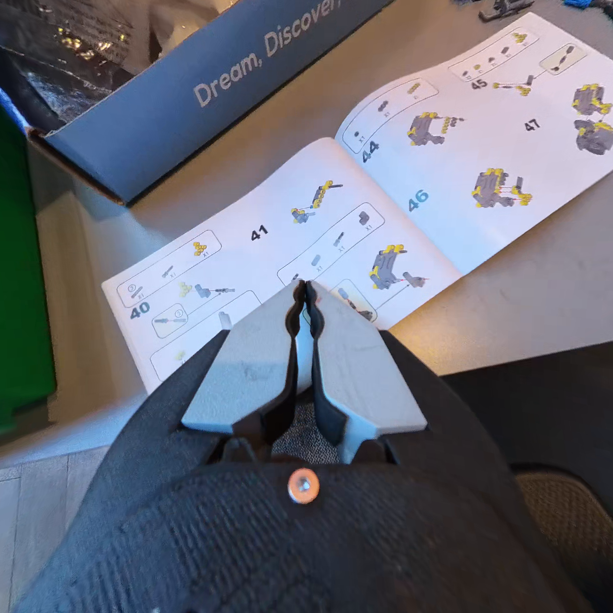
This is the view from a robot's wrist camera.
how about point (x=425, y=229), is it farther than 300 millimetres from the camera No
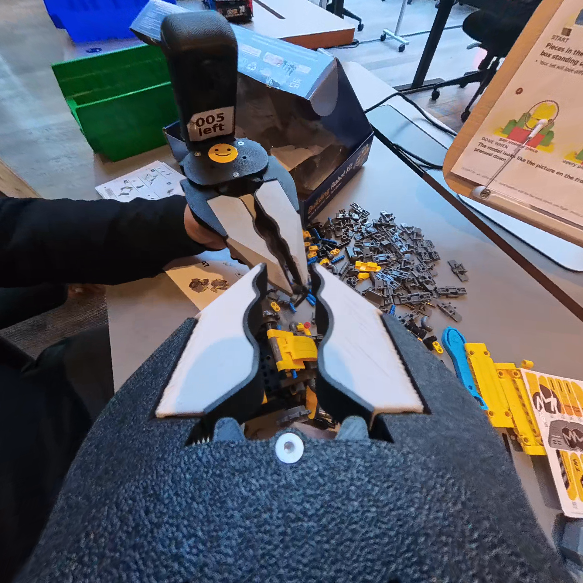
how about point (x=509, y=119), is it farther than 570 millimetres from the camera No
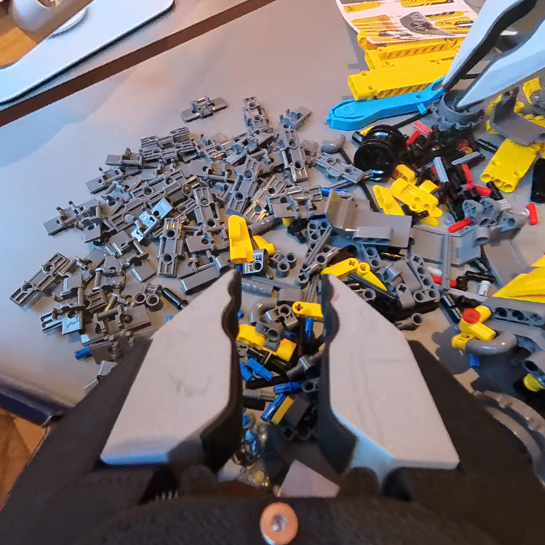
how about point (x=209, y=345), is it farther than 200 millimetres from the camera No
